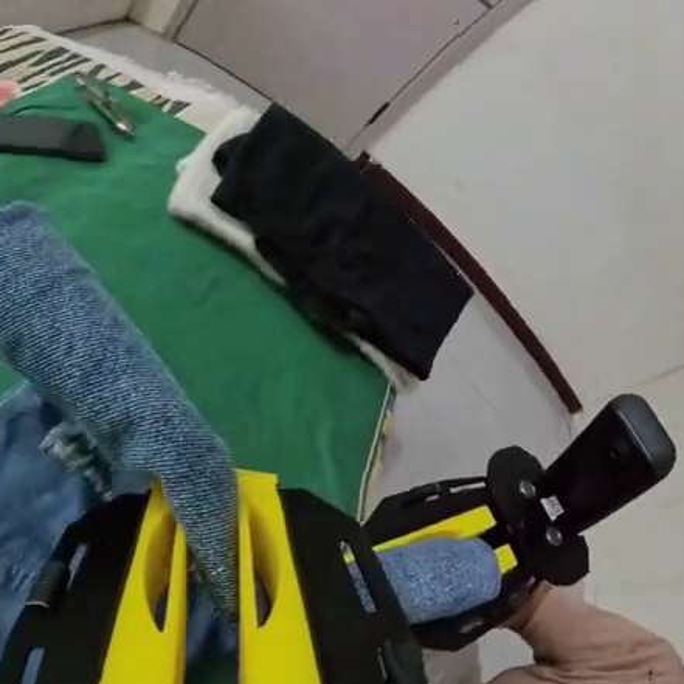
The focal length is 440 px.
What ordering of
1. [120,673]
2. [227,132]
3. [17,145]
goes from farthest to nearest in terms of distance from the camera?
[227,132] → [17,145] → [120,673]

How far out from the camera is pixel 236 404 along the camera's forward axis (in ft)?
1.695

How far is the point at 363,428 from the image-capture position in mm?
654

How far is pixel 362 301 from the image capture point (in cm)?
71.5

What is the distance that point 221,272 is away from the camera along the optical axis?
617 millimetres

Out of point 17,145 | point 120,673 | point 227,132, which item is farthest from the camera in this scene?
point 227,132

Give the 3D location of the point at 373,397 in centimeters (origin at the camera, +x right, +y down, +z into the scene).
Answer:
(5.0, 8.6, 70.3)

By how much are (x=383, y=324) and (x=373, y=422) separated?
0.159 m

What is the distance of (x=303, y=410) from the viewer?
0.588 metres

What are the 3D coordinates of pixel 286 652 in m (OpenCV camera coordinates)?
(-0.007, 0.053, 0.063)

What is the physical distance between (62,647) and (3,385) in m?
0.387

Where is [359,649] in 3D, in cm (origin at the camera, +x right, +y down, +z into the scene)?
(0.6, 5.4, 6.7)

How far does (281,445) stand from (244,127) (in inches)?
20.80

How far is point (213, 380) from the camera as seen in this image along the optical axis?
0.511m

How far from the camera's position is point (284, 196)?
2.261 feet

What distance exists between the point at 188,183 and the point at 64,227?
0.198 metres

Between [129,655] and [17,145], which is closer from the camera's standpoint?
[129,655]

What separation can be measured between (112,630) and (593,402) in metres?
3.240

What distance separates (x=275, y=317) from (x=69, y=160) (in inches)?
15.01

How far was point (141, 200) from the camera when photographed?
58.9cm

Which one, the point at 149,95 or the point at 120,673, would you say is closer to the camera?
the point at 120,673

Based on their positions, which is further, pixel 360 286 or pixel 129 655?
pixel 360 286

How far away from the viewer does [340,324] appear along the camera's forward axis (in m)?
0.689
